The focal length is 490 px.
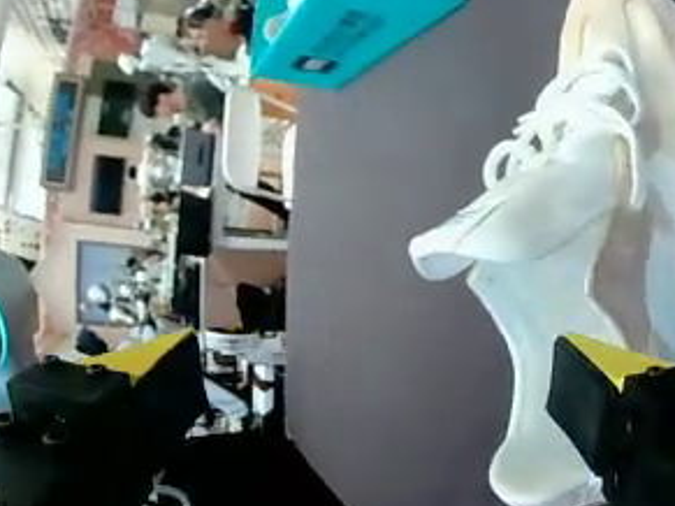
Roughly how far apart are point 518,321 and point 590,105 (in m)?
0.11

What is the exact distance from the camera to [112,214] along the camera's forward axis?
6437mm

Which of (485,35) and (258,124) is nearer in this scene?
(485,35)

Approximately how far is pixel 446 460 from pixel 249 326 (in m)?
1.94

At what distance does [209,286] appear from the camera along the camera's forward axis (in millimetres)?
2574

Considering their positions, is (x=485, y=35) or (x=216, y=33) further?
(x=216, y=33)

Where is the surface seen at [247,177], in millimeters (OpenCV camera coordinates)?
(-341, -276, 1797)

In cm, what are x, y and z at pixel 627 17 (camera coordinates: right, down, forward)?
(14.2, -11.0, 18.6)

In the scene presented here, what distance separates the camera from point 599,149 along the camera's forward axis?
0.18 meters

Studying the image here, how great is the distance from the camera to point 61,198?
6.18 meters

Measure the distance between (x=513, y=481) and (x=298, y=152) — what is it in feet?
2.66

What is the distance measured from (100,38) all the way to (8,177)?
8.544 feet

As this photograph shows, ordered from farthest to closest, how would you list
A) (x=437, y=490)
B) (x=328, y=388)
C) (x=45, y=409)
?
(x=328, y=388), (x=437, y=490), (x=45, y=409)

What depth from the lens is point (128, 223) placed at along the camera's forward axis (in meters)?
6.52

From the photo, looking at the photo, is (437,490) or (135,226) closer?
(437,490)

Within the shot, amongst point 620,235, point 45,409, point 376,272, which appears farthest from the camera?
point 376,272

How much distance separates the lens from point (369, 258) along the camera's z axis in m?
0.61

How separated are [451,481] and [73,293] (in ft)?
23.23

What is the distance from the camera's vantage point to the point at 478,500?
395mm

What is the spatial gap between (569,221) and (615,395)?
0.301 feet

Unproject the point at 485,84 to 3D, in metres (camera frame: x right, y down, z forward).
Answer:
(0.130, -0.145, 0.394)

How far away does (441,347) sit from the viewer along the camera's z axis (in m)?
0.46

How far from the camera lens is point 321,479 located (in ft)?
2.70
